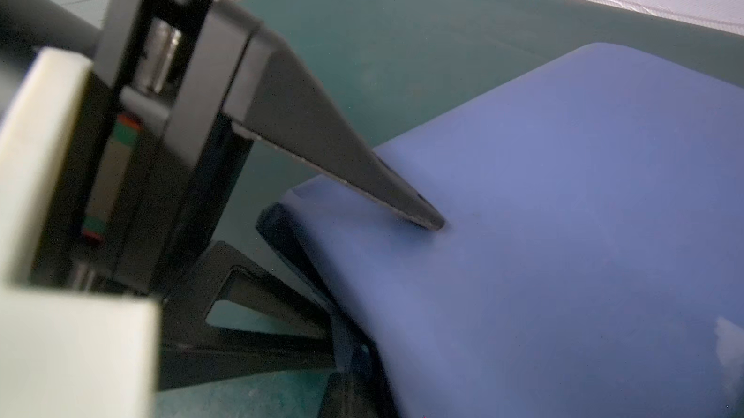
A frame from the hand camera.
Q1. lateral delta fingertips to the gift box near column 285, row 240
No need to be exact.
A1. 23 mm left

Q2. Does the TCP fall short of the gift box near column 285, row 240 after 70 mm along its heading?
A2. No

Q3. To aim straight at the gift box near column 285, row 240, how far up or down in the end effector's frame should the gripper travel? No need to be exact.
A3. 16 mm up

